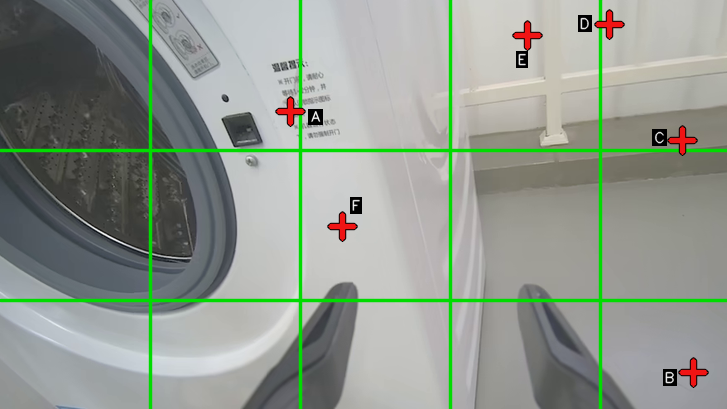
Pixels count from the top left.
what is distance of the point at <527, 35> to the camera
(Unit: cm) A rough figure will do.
89 cm
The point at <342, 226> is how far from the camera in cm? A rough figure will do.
28 cm
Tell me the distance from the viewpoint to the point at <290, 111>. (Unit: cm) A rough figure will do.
25 cm
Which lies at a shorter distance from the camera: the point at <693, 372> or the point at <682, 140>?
the point at <693, 372>
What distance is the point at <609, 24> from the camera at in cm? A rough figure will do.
85 cm
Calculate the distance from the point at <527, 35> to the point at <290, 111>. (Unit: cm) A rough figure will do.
83 cm
